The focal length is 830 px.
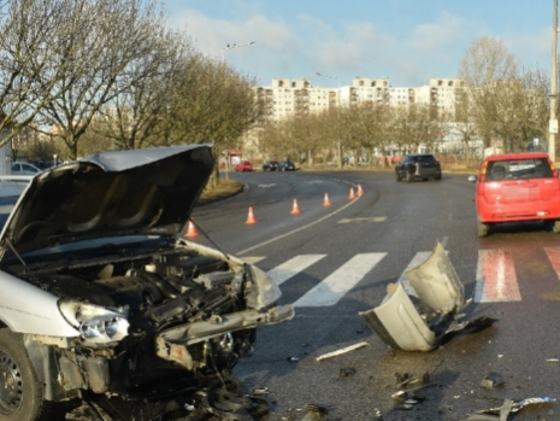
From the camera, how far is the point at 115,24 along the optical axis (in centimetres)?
2584

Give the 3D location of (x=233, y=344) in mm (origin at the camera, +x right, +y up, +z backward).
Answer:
(-333, -954, -5933)

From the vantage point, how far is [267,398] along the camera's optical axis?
601 centimetres

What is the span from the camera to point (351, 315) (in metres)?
9.06

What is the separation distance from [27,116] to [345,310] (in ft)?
65.9

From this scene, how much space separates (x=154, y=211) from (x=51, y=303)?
71.9 inches

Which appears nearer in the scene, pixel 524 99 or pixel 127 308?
pixel 127 308

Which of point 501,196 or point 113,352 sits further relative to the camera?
point 501,196

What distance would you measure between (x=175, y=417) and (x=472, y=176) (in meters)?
13.0

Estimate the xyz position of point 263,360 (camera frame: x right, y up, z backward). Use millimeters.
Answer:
(-145, -1297, -7209)

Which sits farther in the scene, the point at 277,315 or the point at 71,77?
the point at 71,77

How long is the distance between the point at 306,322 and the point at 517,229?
1016 centimetres

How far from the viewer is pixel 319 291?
1070 cm

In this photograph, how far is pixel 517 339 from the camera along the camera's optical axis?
7.57 m

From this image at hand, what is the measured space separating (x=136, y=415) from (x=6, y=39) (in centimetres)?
1872

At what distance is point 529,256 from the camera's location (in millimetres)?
13432

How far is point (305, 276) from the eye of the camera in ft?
39.4

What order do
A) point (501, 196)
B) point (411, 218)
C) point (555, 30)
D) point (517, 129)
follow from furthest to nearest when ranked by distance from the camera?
point (517, 129)
point (555, 30)
point (411, 218)
point (501, 196)

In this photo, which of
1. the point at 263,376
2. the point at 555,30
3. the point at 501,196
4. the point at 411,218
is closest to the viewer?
the point at 263,376

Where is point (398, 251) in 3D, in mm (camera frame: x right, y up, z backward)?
(2133, -741, -14859)

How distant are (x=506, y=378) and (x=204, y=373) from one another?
7.60 ft

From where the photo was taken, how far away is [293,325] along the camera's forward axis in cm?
864

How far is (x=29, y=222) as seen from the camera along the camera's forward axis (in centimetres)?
588
